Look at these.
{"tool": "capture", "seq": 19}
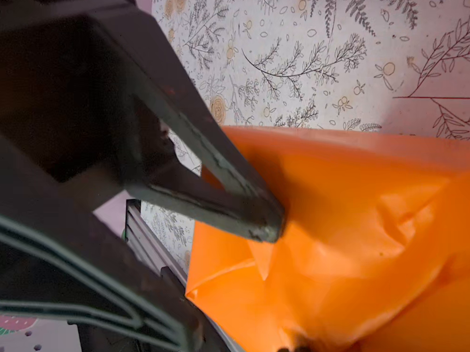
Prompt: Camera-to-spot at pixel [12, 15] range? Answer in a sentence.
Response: The distance from the camera to the spot at pixel [12, 15] is 10.0 cm.

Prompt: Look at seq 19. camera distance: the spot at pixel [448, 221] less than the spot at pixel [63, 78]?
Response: Yes

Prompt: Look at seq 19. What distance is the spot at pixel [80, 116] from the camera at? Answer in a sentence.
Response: The spot at pixel [80, 116] has a depth from the camera of 12.2 cm.

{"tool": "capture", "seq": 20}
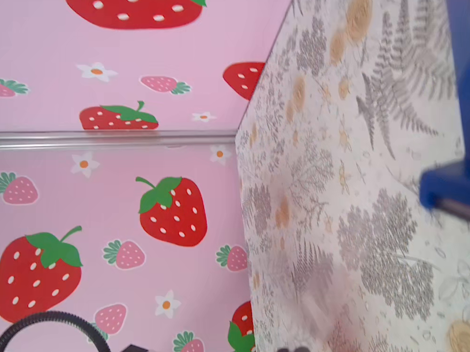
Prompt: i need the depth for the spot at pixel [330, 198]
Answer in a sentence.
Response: Seen from the camera, the spot at pixel [330, 198] lies at a depth of 32.5 cm.

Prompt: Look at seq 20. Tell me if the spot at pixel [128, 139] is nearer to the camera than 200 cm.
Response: Yes

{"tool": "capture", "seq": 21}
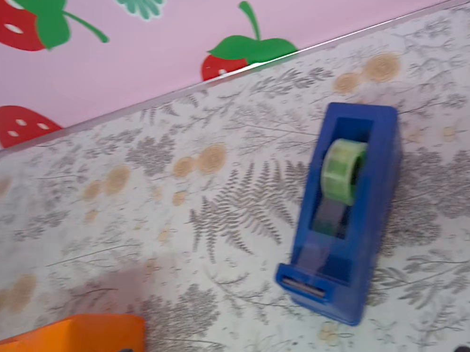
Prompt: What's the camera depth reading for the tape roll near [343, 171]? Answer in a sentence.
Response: The tape roll near [343, 171] lies at roughly 21.0 cm from the camera.

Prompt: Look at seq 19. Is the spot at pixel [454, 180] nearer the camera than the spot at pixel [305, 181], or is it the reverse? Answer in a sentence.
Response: Depth-wise, of the spot at pixel [454, 180] and the spot at pixel [305, 181], the nearer is the spot at pixel [454, 180].

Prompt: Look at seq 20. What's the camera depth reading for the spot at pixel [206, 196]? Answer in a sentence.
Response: The distance from the camera to the spot at pixel [206, 196] is 91.9 cm.

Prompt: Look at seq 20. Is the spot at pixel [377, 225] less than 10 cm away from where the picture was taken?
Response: No

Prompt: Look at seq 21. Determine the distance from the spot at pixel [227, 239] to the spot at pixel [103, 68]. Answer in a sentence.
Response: Measured in 3D, the distance from the spot at pixel [227, 239] to the spot at pixel [103, 68] is 32.4 cm.

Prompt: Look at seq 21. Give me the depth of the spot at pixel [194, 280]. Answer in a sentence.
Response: The depth at the spot at pixel [194, 280] is 33.0 cm.

